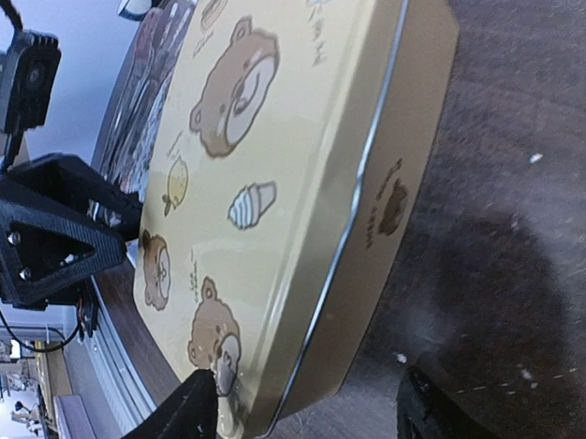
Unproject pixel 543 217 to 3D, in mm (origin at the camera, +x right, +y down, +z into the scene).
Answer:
(84, 0, 84)

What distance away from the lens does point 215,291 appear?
3.94 inches

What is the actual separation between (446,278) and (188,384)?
94mm

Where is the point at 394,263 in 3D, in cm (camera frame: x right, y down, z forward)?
(4.0, 1.7, 12.0)

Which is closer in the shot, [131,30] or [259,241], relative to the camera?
[259,241]

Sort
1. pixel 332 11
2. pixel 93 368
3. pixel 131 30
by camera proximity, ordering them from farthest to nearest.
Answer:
pixel 131 30
pixel 93 368
pixel 332 11

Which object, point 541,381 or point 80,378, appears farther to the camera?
point 80,378

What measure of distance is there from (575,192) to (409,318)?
77 millimetres

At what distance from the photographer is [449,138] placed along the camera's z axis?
4.33 inches

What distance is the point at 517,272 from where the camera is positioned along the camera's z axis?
88 mm

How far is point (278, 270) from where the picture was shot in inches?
3.12

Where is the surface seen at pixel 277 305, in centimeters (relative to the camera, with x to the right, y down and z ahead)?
(-0.4, 2.2, 8.0)

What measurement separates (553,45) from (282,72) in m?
0.11

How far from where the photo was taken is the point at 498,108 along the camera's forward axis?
97mm

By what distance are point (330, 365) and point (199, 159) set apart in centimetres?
9.1

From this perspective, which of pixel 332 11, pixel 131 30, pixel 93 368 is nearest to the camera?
pixel 332 11

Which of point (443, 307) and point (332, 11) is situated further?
point (443, 307)

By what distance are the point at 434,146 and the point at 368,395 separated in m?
0.11

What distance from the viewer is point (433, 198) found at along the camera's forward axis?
113 millimetres

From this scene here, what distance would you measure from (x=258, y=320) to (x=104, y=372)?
1.340ft

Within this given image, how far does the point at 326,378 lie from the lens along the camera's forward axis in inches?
4.35

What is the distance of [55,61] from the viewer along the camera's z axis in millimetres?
129

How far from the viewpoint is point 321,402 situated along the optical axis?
13.3 centimetres
